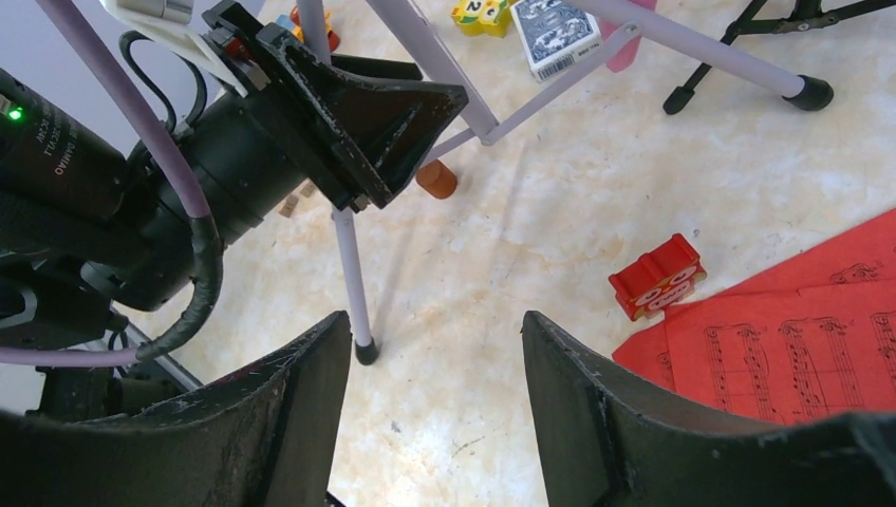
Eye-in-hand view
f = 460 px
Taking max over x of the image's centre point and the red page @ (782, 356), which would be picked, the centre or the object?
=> The object.
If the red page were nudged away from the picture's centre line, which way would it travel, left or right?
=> Right.
